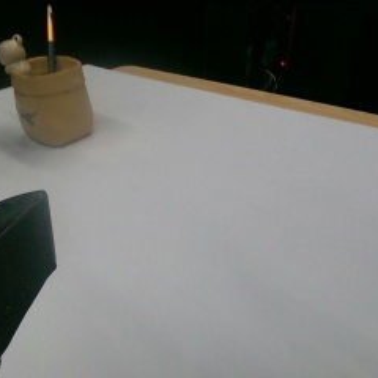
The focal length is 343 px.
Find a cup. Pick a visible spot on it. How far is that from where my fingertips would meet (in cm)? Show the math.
Where the fingertips would meet: at (215, 215), depth ≈ 11.2 cm
Cup: at (52, 100), depth ≈ 33.7 cm
Ahead = object depth - fingertip depth = 33.7 - 11.2 = 22.5 cm
Right of the fingertips ≈ -14.3 cm
Down from the fingertips ≈ -9.7 cm
Straight-line distance = √(ahead² + right² + down²) = √(22.5² + (-14.3)² + (-9.7)²) = 28.4 cm
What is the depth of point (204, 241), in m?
0.24
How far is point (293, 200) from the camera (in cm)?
27.2
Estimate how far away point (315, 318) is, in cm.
18.3
